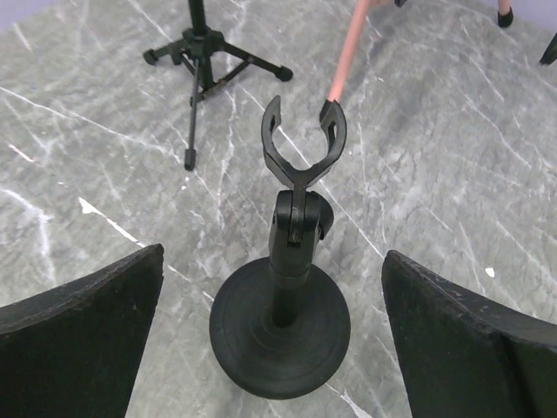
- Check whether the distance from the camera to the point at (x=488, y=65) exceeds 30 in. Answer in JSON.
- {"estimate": false}
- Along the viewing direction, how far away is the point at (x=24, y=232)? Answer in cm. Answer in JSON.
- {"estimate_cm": 34.5}
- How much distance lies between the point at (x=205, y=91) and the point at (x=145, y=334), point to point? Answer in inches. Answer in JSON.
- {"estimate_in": 13.1}
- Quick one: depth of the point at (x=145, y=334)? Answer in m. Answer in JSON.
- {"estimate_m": 0.133}
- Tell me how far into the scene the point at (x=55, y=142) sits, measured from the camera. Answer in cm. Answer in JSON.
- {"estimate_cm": 39.7}
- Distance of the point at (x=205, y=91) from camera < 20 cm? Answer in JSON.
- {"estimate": false}
